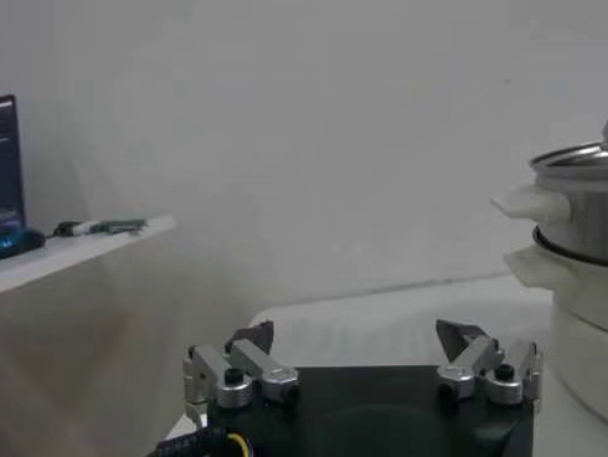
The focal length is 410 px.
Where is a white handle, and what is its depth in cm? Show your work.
Pixel: (534, 204)
Opposite edges: (496, 197), (570, 210)
Size in pixels = √((570 - 496)² + (210 - 197)²) = 75 px
Physical size ≈ 6.6 cm
Distance from the camera = focal length × physical size / size in pixels = 410 × 6.6 / 75 = 36.1 cm
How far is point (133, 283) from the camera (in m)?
0.802
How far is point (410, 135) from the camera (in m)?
0.692
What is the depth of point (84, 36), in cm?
71.4
